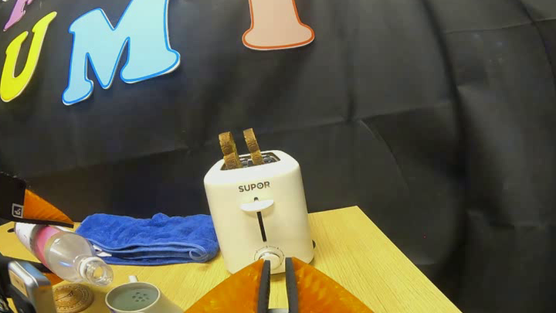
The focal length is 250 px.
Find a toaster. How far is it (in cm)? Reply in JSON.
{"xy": [258, 206], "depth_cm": 27.2}
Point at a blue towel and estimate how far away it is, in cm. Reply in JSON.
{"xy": [154, 241], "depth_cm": 37.1}
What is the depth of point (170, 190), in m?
0.51
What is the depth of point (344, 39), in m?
0.50
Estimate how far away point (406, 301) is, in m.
0.19
